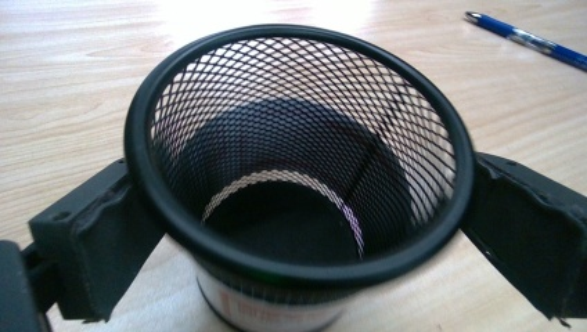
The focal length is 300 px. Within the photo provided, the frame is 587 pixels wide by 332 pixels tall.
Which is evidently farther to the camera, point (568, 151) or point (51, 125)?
point (568, 151)

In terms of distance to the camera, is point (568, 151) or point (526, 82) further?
point (526, 82)

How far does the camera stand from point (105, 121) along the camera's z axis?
7.82 inches

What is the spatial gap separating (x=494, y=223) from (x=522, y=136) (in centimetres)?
21.2

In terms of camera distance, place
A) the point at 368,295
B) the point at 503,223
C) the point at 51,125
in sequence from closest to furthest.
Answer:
the point at 503,223 → the point at 368,295 → the point at 51,125

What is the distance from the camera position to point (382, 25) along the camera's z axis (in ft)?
1.051

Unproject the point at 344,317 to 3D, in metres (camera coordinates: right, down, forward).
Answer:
(0.024, 0.073, 0.144)

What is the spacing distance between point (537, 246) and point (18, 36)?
34.6 centimetres

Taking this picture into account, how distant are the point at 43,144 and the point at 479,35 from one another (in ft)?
1.354

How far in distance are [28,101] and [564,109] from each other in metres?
0.424

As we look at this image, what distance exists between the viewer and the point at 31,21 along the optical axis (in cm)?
25.4

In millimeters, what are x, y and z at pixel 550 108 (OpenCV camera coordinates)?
(228, -51, 264)

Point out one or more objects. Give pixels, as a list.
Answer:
- cup (314, 162)

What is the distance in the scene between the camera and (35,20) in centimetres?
25.5

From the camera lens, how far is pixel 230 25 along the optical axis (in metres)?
0.287

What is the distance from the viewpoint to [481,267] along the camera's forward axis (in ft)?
0.547

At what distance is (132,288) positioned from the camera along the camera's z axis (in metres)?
0.141

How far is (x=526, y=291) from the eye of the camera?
0.223ft
